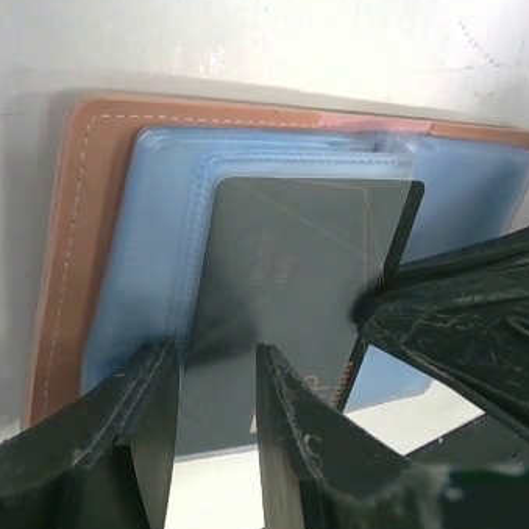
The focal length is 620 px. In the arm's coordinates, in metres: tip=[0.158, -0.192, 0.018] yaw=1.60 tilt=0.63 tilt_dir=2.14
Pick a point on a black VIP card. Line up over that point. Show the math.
Black VIP card: at (298, 247)
Going straight down, the gripper lands at: (195, 340)
Gap right in the picture ≈ 0.027 m
Gap up in the picture ≈ 0.019 m
Picture right, in the arm's axes = (cos(yaw), sin(yaw)) = (cos(1.60), sin(1.60)) = (-0.029, 1.000)
Picture up, in the arm's axes = (-sin(yaw), cos(yaw)) = (-1.000, -0.029)
Move = gap right · picture right + gap up · picture up = 0.027 · (-0.029, 1.000) + 0.019 · (-1.000, -0.029) = (-0.020, 0.026) m
New position = tip + move = (0.158, -0.192) + (-0.020, 0.026) = (0.138, -0.166) m
Length of the move = √((-0.020)² + 0.026²) = 0.033 m
Already lined up (within 0.02 m)? 0.033 ≥ 0.02, so no
